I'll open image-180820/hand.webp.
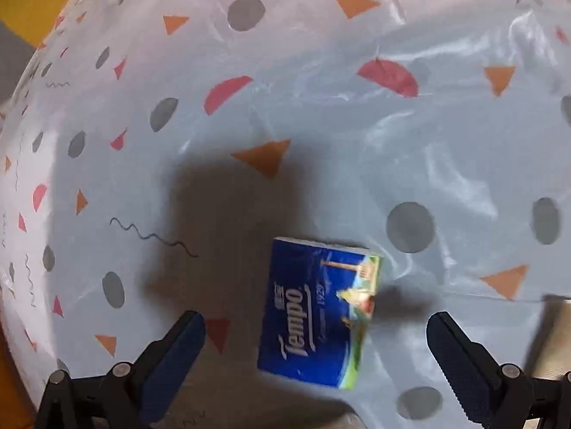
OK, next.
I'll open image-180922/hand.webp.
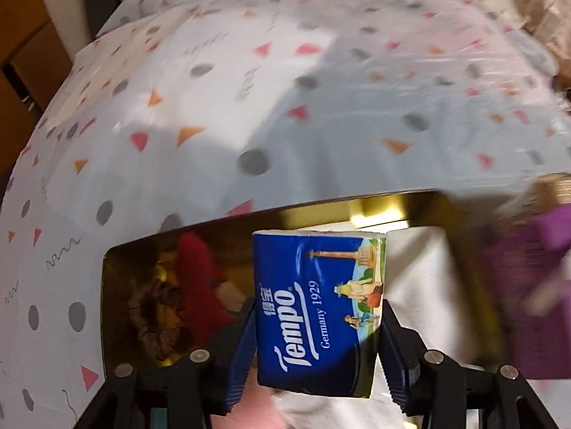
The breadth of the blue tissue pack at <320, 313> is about 4.6 centimetres.
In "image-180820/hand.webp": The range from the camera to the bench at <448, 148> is 13.7 centimetres.
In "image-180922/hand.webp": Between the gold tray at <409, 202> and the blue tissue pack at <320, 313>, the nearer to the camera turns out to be the blue tissue pack.
